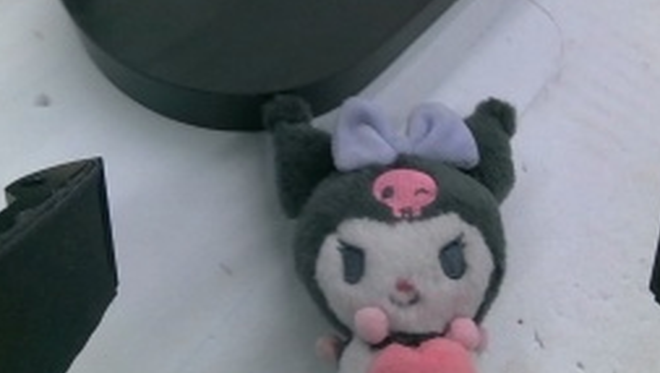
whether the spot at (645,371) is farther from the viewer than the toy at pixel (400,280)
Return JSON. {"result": true}
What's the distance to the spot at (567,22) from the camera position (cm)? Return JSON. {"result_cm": 26.9}
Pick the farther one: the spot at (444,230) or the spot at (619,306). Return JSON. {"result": "spot at (619,306)"}
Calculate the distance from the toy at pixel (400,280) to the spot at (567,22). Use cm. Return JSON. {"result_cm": 17.8}
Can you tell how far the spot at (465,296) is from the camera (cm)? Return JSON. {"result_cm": 16.4}
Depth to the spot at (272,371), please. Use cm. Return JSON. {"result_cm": 19.5}
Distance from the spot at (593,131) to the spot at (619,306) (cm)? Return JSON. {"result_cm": 7.5}
